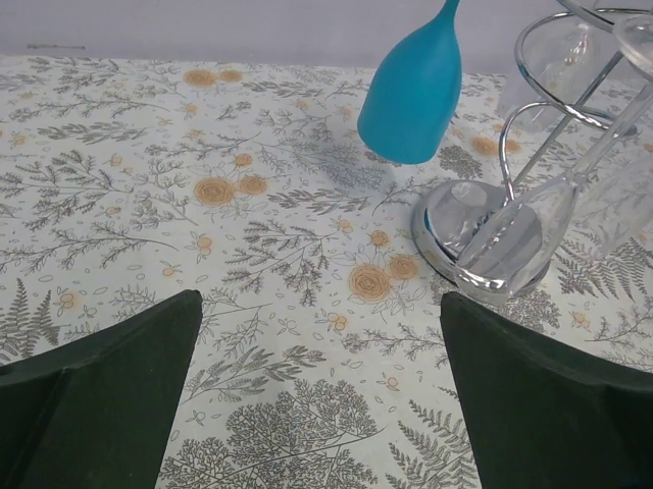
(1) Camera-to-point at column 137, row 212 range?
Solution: I'd say 0.374 m.
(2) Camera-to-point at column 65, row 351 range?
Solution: I'd say 0.089 m.
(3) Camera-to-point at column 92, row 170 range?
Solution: I'd say 0.395 m.
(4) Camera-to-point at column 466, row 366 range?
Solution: I'd say 0.125 m.
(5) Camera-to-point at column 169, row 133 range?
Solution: I'd say 0.444 m.
